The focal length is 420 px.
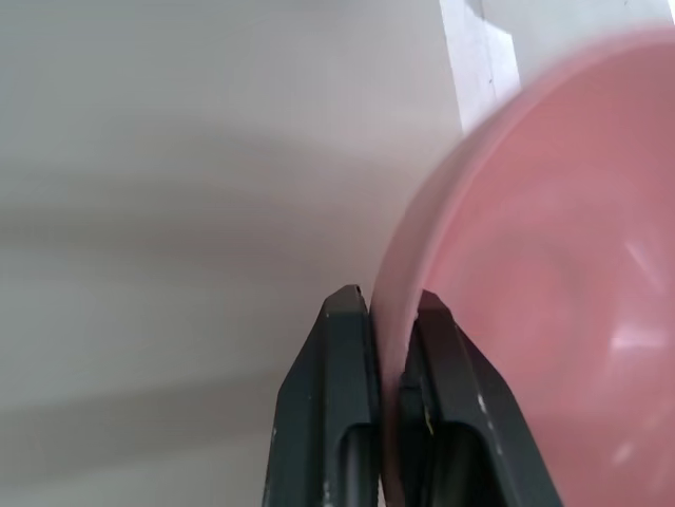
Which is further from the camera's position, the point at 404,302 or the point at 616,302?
the point at 616,302

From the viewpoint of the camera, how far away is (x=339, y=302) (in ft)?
0.25

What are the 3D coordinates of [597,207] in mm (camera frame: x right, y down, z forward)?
(80, -14, 125)

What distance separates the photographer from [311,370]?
0.216ft

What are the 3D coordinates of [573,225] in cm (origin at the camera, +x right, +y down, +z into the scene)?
(7.3, -0.8, 12.5)

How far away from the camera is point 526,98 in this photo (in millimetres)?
71

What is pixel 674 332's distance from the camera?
0.449 ft

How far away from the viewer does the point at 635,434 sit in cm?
13.5

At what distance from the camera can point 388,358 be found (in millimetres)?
67

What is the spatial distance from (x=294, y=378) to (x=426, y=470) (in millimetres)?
24

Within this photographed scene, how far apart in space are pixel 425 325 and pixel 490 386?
1.3cm

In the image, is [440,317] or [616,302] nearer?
[440,317]

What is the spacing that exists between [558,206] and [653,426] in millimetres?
82

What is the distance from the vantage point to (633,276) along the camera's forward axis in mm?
134

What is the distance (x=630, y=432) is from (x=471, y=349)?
0.356ft

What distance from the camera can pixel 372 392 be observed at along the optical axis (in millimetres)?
62

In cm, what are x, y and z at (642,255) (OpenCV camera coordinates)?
(10.0, 0.1, 13.2)

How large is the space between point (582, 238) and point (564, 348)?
3.6 centimetres

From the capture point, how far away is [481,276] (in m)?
0.12

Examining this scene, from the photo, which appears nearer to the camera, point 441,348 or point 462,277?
point 441,348

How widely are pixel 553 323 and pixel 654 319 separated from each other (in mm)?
37
